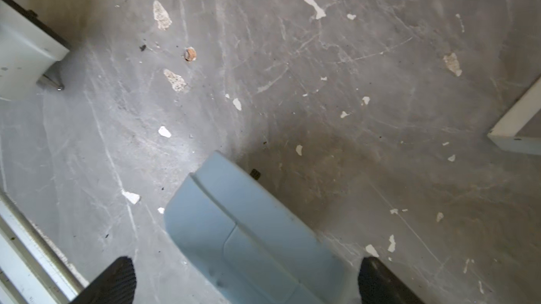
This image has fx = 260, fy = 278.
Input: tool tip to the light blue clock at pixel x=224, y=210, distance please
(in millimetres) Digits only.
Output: 21
